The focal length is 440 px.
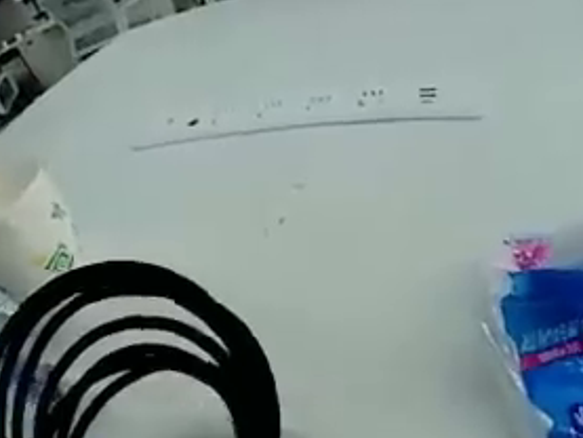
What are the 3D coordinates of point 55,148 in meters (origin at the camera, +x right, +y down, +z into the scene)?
(-0.286, -0.095, 0.490)

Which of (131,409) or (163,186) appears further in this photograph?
(163,186)

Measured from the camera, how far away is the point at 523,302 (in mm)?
138

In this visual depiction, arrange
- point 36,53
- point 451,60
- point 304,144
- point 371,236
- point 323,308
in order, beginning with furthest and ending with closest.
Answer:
point 36,53
point 451,60
point 304,144
point 371,236
point 323,308

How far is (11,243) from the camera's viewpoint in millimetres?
194

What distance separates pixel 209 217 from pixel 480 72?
0.838 feet

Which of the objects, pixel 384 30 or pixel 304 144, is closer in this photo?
pixel 304 144

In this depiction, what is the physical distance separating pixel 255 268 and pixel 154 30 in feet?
2.671

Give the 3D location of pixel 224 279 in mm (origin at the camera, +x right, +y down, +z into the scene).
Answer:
(-36, 32, 234)

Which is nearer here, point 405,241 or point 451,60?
point 405,241

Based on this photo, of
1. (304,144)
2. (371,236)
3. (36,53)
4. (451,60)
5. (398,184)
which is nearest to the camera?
(371,236)

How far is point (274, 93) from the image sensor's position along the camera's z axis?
40.0 centimetres

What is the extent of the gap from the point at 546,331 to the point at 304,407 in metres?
0.098

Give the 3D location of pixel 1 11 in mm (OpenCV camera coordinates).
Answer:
(-3247, -2570, 3976)

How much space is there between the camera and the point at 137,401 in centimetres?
18.6

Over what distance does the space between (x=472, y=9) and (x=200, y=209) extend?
42.9 cm

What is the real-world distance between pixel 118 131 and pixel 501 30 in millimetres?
426

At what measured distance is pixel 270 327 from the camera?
201 mm

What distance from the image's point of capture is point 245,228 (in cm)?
26.2

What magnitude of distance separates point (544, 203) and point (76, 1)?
3584mm

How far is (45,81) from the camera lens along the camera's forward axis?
3.580 meters

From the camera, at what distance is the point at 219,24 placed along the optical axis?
2.334 ft

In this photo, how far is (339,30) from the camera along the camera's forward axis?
0.504m
